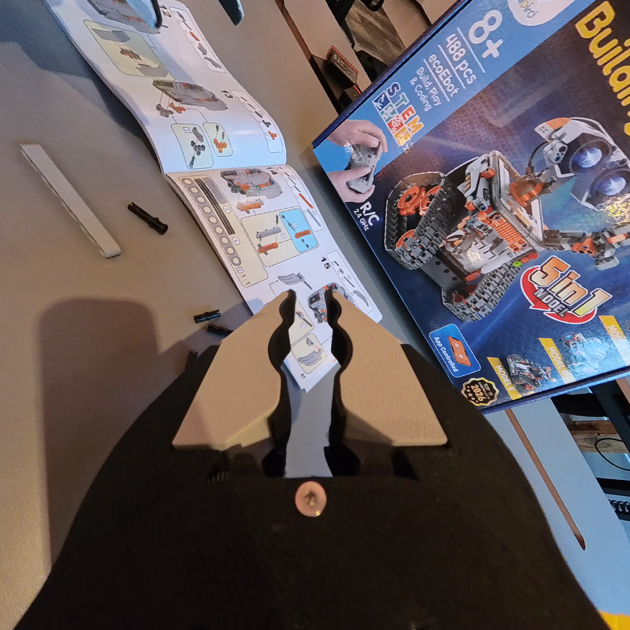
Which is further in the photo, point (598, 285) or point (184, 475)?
point (598, 285)

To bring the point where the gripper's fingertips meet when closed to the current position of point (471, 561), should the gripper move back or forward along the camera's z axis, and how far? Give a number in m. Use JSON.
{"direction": "back", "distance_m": 0.111}

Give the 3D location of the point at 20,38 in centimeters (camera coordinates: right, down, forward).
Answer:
(-18.2, -17.1, 16.3)

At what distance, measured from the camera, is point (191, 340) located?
162 millimetres

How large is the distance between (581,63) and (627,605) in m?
0.664

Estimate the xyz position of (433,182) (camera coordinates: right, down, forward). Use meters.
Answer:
(0.105, -0.116, 0.233)

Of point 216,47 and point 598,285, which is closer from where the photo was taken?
point 598,285

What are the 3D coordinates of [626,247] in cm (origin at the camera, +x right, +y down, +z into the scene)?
(23.3, -5.0, 19.8)

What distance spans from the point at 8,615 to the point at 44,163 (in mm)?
201

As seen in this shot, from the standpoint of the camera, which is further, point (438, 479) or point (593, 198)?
point (593, 198)

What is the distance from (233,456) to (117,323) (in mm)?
122

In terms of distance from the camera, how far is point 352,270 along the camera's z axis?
27.1cm

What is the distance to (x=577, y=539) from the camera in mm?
355

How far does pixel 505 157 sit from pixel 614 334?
16.7 centimetres

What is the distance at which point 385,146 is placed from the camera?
0.241m

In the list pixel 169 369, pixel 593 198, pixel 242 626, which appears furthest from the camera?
pixel 593 198

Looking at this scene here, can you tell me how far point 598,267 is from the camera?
0.206 meters

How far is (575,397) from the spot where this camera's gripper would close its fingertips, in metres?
2.222

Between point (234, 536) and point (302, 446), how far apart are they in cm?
14.4

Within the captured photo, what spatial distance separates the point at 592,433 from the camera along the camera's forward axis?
1.998 m

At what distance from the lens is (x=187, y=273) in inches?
6.86

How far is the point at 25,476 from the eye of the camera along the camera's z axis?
10.8 cm

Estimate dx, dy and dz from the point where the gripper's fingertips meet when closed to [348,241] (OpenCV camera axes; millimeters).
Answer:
(38, -67, 135)

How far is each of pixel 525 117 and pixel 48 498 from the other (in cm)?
36.5

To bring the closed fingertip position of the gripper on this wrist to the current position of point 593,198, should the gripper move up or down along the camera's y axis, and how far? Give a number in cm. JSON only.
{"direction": "up", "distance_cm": 7.4}

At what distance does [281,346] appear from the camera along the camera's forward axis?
10.3cm

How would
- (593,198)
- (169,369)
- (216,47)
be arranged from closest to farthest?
(169,369), (593,198), (216,47)
